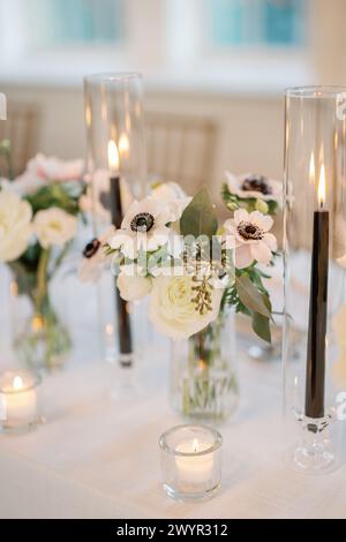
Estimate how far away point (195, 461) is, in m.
0.82
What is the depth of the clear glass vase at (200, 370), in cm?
100.7
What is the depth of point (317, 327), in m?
0.86
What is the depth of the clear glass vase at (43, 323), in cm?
121.6
